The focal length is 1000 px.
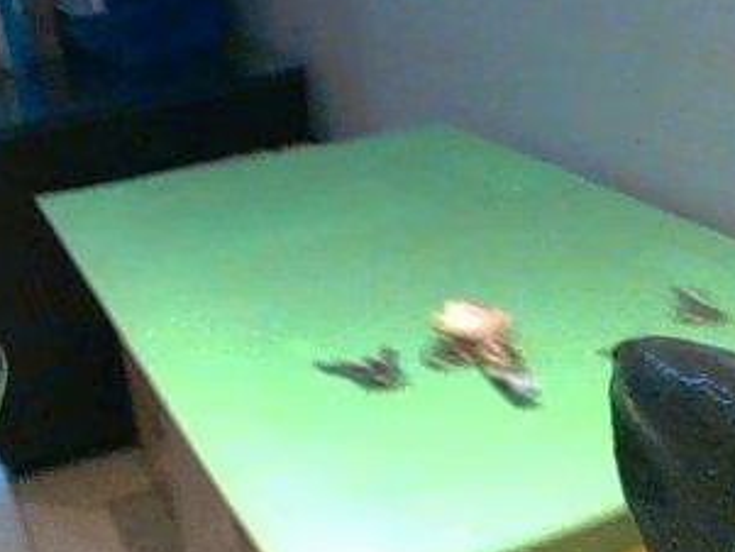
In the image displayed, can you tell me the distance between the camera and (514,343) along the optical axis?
0.624 metres

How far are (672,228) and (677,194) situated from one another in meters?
0.049

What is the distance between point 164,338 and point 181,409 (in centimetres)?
9.1

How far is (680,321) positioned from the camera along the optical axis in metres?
0.648

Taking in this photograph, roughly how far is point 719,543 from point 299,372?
0.514 meters

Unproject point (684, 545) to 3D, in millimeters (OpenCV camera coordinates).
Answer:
(28, 24, 94)

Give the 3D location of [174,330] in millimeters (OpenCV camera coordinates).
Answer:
(-128, 37, 644)

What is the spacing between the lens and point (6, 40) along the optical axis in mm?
1468

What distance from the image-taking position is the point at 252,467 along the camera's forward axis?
0.507 meters

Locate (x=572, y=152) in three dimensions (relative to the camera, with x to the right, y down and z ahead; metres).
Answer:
(0.180, -0.109, 0.924)

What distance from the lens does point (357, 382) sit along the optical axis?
0.583m

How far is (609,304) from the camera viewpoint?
26.49 inches

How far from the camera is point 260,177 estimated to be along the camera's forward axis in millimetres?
927

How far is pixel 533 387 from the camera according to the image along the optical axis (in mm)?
575

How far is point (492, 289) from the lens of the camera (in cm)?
69.6

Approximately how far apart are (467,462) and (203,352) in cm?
18.9
